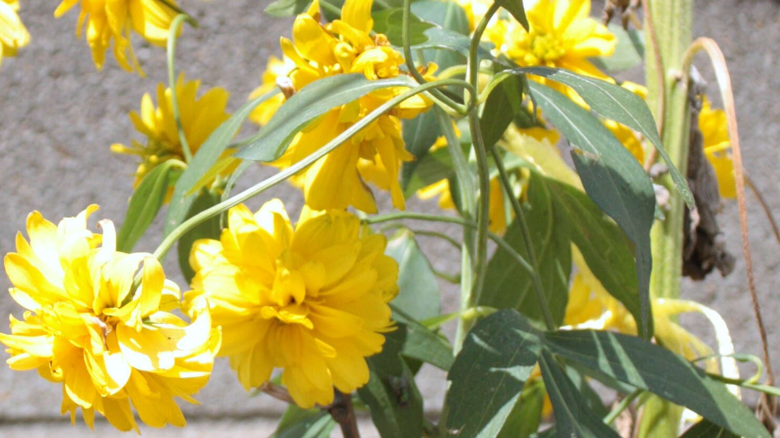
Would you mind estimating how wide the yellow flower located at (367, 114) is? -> Looks like 0.071 m.
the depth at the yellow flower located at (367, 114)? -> I'd estimate 0.629 m.
